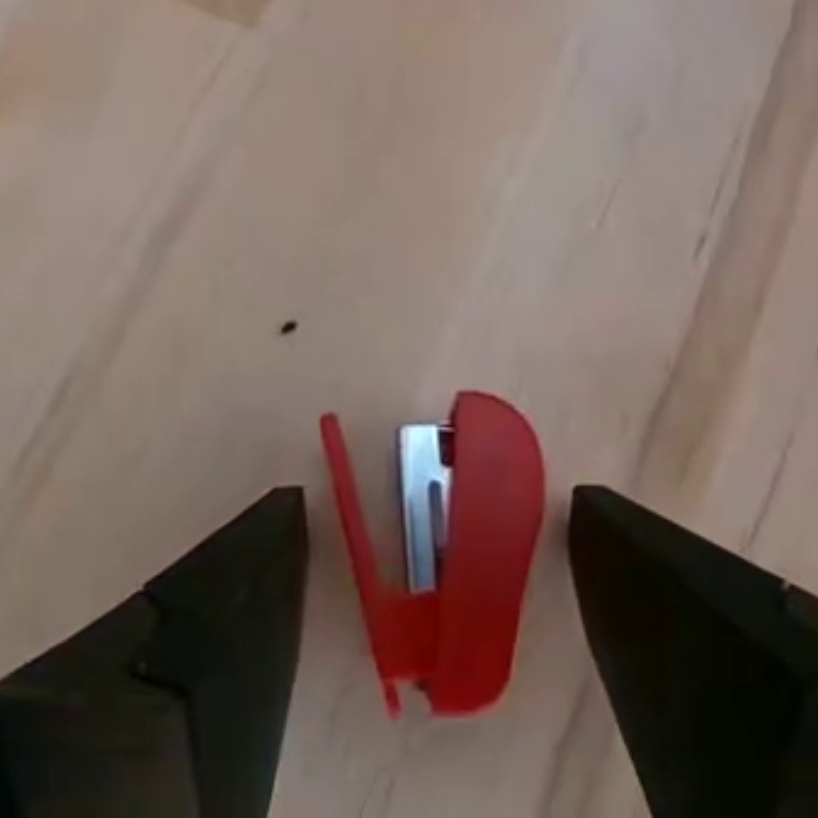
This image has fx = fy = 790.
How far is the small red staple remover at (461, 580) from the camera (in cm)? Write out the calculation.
Actual span ≈ 3.8 cm
Endpoints: (426, 425), (489, 702)
Span in pixels = √((489 - 426)² + (702 - 425)²) = 284 px
Depth = focal length · actual span / span in pixels = 790 · 3.8 / 284 = 10.6 cm
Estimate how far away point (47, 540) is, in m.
0.12
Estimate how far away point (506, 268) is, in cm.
12.7
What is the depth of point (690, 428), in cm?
12.1
